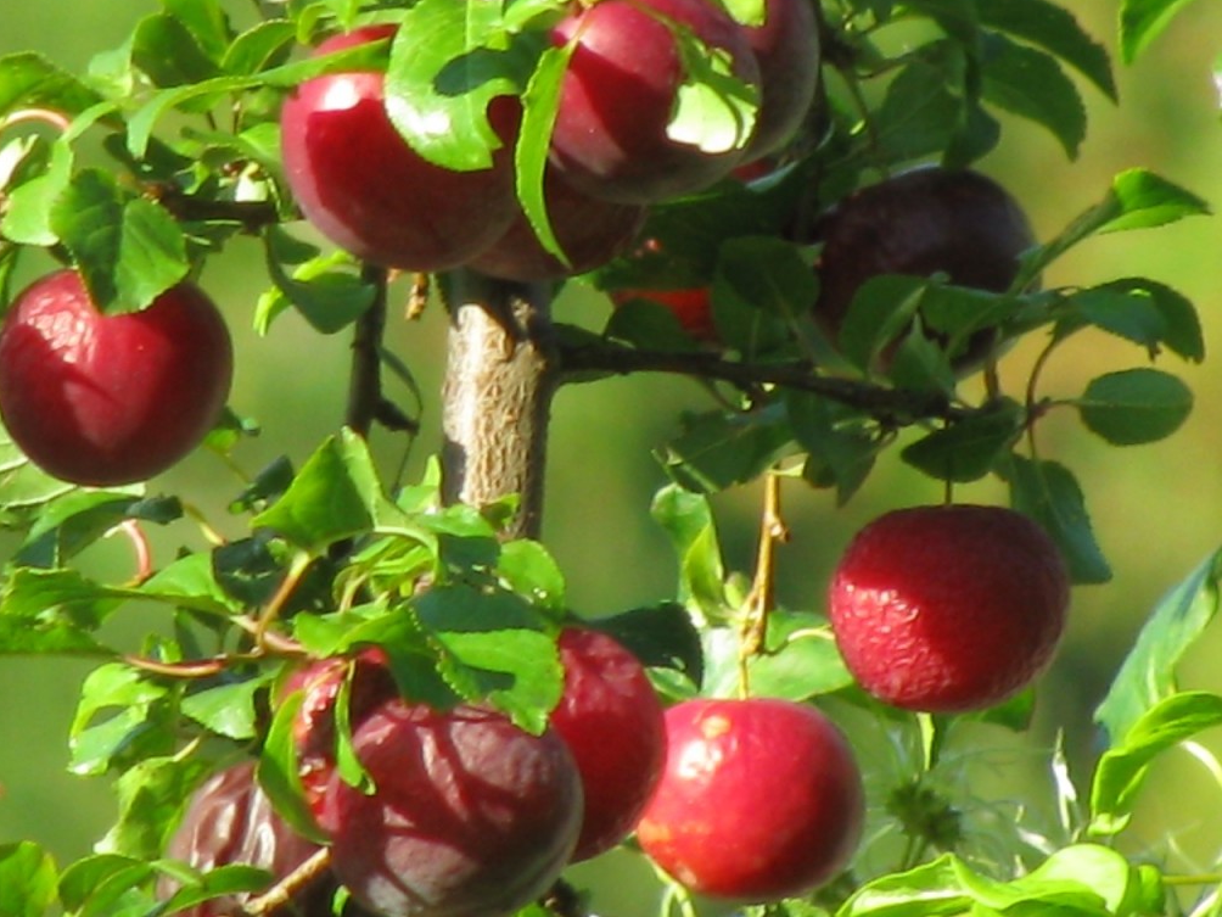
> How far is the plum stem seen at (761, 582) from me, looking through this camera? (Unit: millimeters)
725 millimeters
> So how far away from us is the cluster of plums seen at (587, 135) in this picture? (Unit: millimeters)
616 millimeters
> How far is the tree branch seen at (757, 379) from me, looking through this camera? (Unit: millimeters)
701 millimeters
